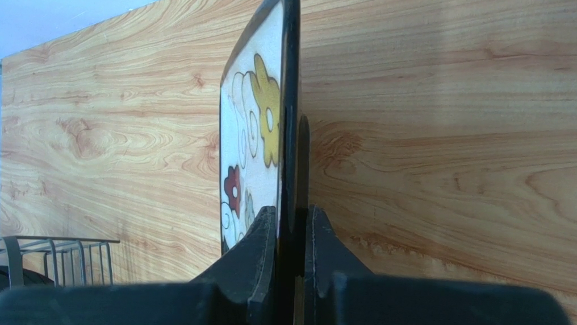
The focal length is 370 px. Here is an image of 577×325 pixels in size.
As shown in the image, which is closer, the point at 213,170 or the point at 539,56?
the point at 539,56

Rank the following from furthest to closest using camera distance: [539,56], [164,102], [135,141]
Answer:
[135,141] → [164,102] → [539,56]

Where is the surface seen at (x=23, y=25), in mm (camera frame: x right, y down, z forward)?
(-389, -199, 538)

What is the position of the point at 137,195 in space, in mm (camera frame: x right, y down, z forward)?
(-171, 37, 413)

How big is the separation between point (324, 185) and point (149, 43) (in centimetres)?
27.1

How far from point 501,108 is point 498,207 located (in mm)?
49

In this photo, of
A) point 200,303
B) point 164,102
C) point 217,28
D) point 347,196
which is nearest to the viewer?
point 200,303

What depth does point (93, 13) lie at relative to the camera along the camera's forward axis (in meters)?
0.45

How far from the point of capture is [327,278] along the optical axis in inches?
2.99

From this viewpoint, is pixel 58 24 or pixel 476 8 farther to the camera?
pixel 58 24

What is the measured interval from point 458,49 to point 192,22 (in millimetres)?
247

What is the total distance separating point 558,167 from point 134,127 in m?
0.39

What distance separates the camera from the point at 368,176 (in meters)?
0.23

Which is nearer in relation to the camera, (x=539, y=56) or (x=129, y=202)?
(x=539, y=56)

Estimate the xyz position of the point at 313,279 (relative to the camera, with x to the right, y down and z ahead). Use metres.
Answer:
(0.005, 0.025, 0.077)

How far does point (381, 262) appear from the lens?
0.22 metres

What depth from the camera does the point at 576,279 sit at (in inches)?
6.34

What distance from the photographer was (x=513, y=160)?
7.01 inches

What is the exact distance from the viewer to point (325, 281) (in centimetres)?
7.4

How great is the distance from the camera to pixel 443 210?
199 mm

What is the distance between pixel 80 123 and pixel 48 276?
26.1 cm

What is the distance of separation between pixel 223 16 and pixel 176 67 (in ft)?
0.25

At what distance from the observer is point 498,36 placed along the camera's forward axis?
183 millimetres
